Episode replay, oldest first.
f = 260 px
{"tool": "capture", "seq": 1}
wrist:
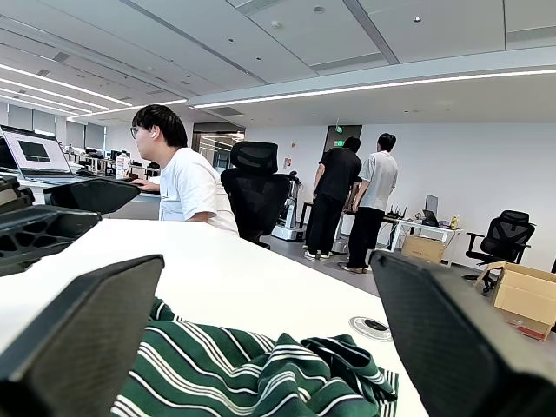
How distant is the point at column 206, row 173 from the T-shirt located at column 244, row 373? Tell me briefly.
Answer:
Looks like 96.9 cm.
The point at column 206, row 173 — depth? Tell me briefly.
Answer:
109.0 cm from the camera.
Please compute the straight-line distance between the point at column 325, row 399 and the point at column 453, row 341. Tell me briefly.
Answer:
My estimate is 15.6 cm.
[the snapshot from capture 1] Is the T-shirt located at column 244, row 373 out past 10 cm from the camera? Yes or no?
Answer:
yes
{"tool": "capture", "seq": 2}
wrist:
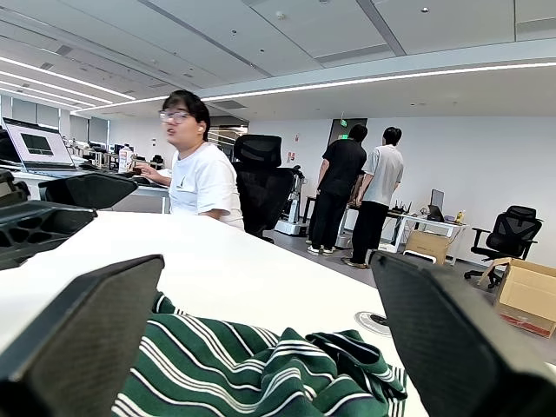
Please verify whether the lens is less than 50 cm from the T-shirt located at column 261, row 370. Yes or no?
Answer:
yes
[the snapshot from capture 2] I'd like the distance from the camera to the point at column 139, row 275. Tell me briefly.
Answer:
The depth is 8.1 cm.
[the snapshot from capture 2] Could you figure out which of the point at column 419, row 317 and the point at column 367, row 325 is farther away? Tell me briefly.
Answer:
Probably the point at column 367, row 325.
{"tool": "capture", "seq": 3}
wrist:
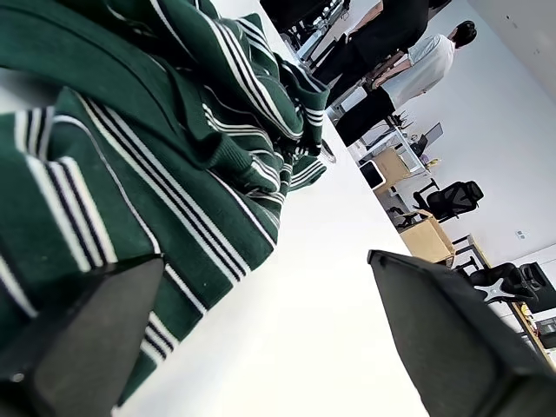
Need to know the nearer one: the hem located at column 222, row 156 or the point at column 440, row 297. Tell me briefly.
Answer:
The point at column 440, row 297 is closer.
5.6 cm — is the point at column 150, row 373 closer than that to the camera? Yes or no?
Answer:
no
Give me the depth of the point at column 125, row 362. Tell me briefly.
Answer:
That's 7.5 cm.
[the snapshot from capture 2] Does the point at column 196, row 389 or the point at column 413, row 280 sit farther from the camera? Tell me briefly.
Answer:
It would be the point at column 196, row 389.
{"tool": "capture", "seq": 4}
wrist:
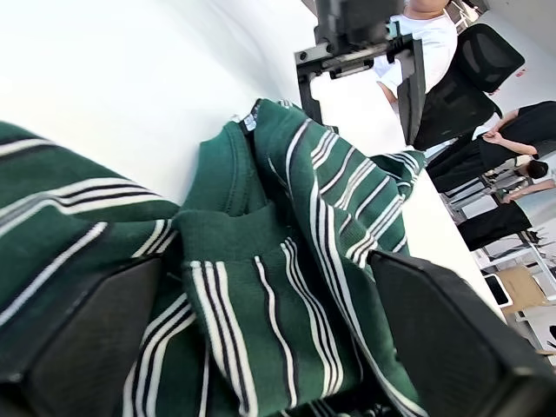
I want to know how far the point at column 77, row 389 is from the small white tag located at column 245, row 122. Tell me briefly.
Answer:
My estimate is 13.3 cm.
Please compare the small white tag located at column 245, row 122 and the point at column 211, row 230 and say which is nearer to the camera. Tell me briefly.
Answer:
The nearer one is the point at column 211, row 230.
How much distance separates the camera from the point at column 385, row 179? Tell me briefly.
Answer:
It's roughly 17.5 cm from the lens.
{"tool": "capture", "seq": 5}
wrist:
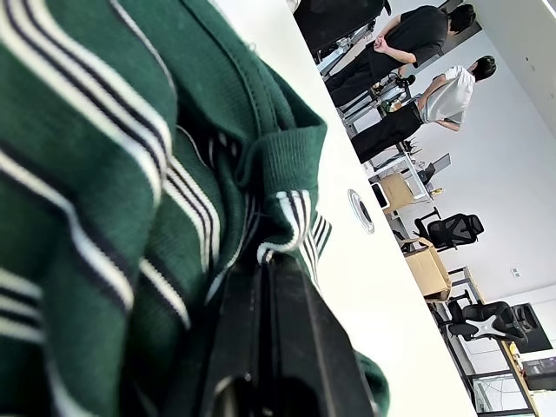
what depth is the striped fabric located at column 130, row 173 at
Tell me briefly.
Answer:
Somewhere near 6.5 cm.
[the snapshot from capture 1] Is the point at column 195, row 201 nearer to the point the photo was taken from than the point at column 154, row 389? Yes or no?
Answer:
no
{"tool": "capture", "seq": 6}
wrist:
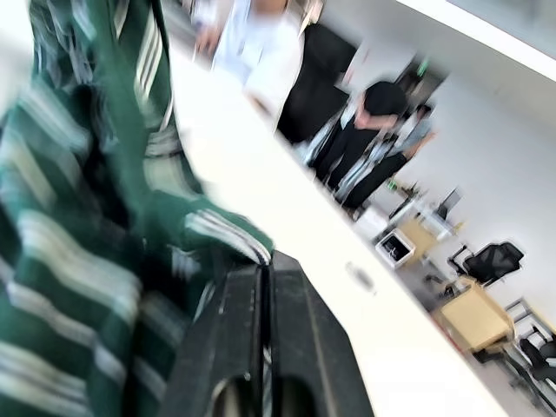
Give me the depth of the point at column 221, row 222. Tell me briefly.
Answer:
Looks like 8.4 cm.
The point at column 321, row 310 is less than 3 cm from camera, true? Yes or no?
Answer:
no
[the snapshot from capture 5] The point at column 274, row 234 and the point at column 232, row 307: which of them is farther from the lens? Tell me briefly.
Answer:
I think the point at column 274, row 234.
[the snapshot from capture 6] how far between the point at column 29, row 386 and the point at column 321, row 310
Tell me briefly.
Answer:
About 11.5 cm apart.
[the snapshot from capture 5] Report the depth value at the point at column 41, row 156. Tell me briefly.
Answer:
Depth: 6.3 cm.
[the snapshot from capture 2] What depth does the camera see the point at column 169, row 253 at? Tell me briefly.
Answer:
Maybe 48.1 cm.
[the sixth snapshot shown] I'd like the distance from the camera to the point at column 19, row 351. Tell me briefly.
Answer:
I'd say 9.9 cm.
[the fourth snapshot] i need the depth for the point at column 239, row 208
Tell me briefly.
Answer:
It's about 12.6 cm away.
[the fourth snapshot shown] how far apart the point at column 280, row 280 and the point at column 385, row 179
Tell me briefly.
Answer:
My estimate is 10.8 cm.
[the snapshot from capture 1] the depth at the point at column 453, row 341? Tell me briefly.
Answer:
Its depth is about 6.1 cm.
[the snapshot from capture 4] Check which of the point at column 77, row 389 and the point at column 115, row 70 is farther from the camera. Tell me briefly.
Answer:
The point at column 115, row 70 is further.
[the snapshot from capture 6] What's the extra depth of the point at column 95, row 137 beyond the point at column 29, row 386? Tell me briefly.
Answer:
I'd say 5.0 cm.
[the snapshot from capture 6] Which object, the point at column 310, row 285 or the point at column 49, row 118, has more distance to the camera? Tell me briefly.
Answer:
The point at column 49, row 118 sits farther back.
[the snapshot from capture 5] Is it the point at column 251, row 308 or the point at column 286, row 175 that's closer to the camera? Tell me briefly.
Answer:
The point at column 251, row 308, it seems.
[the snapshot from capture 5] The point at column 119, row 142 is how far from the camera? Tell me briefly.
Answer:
It's about 6.7 cm away.
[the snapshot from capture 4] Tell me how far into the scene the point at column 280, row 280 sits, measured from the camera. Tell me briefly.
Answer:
Somewhere near 11.3 cm.
